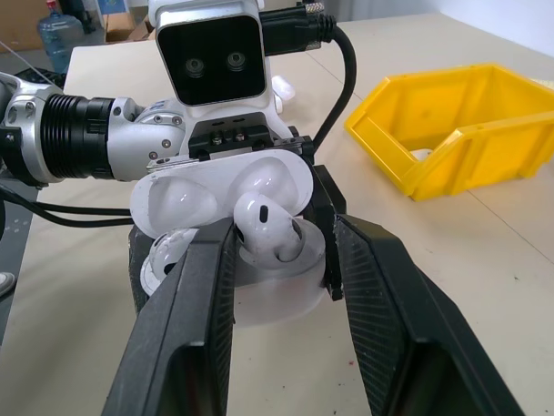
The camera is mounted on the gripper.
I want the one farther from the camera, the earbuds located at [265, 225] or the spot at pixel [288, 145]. the spot at pixel [288, 145]
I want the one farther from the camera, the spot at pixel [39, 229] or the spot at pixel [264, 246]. the spot at pixel [39, 229]
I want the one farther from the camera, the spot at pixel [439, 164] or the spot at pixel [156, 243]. the spot at pixel [439, 164]
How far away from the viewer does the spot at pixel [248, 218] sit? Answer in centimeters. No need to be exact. 10 centimeters
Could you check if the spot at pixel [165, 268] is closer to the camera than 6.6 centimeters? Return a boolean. false
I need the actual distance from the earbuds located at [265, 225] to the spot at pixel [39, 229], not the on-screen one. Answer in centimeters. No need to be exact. 31 centimeters
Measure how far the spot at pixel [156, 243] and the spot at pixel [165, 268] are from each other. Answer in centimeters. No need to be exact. 1 centimeter
